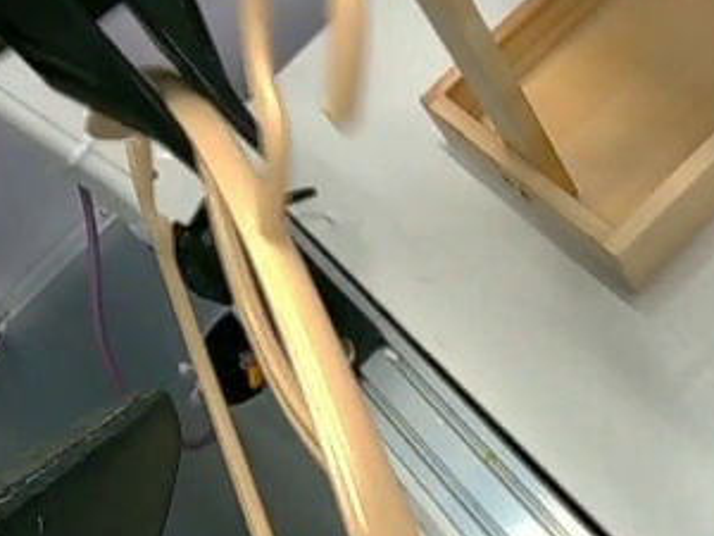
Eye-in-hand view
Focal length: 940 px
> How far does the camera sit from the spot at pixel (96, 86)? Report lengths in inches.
11.4 inches or so.
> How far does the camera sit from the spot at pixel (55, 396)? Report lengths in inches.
34.4 inches or so.
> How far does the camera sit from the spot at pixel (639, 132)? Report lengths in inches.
27.0 inches or so.
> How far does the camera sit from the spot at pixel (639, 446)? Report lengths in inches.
22.5 inches or so.
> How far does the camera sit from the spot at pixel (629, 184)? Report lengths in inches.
26.3 inches or so.
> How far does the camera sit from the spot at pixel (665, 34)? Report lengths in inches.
28.3 inches or so.
